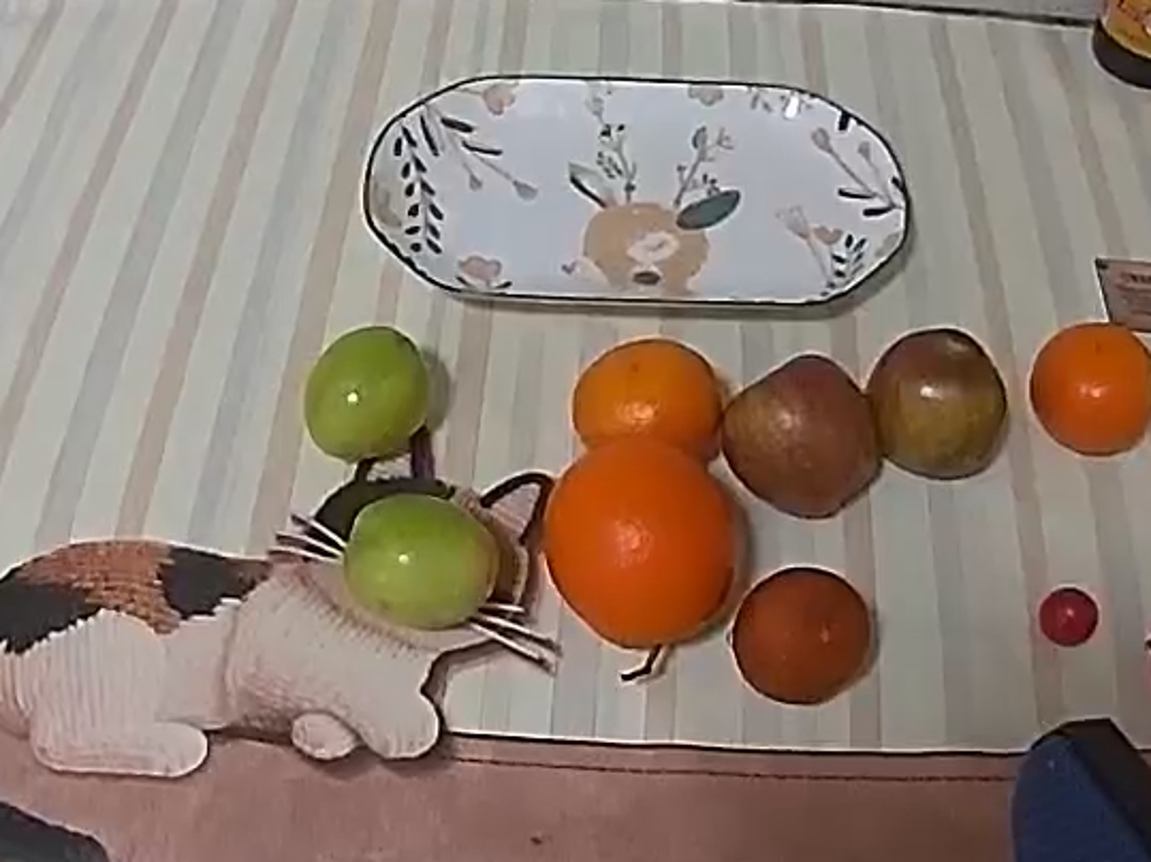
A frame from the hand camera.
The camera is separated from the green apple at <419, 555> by 20.6 inches.
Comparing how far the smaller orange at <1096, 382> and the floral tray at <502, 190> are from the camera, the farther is the floral tray.
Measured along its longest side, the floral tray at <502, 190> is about 11.1 inches.
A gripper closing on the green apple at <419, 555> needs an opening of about 2.5 inches.
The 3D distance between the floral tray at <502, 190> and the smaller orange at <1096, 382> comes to 12.5 inches.
